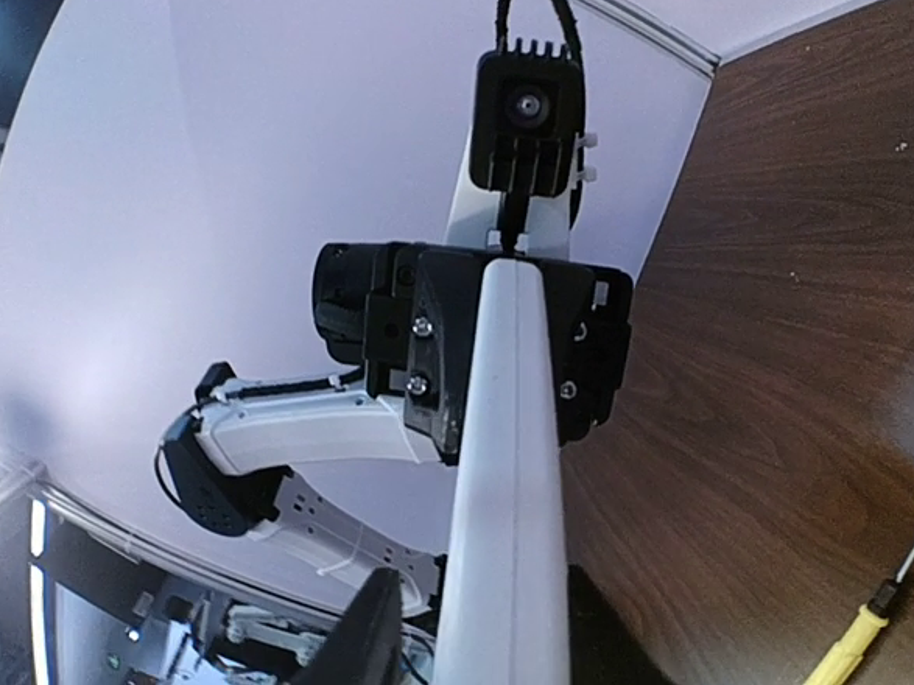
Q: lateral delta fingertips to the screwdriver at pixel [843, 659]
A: right by 19.8 centimetres
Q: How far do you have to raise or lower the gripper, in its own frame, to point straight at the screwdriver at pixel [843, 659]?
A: down by 16.0 centimetres
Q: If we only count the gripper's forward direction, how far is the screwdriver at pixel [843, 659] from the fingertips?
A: 3.6 centimetres
